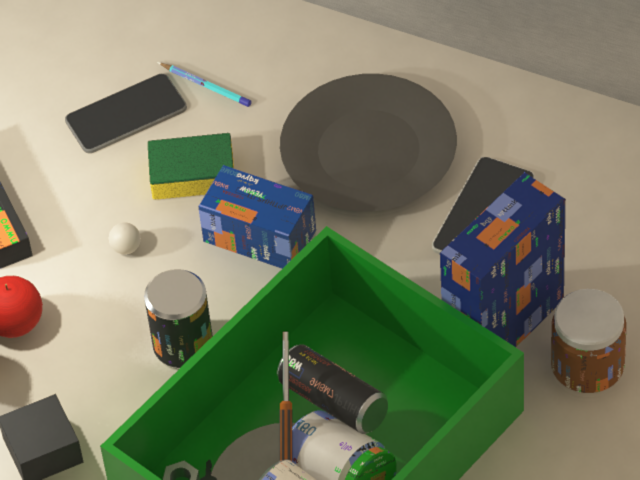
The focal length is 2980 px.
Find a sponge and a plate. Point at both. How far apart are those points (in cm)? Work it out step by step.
Sponge: pixel (187, 164), depth ≈ 374.8 cm
Plate: pixel (368, 142), depth ≈ 379.6 cm
Offset across the image ≈ 23.0 cm
Depth offset = 379.6 − 374.8 = 4.8 cm
Straight-line distance = √(offset across the image² + depth offset²) = √(23.0² + 4.8²) = 23.5 cm
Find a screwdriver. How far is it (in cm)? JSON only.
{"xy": [286, 409], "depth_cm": 341.8}
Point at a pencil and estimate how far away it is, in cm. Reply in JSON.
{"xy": [207, 84], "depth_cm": 386.2}
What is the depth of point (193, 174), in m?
3.74
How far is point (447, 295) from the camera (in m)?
3.49
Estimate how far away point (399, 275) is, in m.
3.52
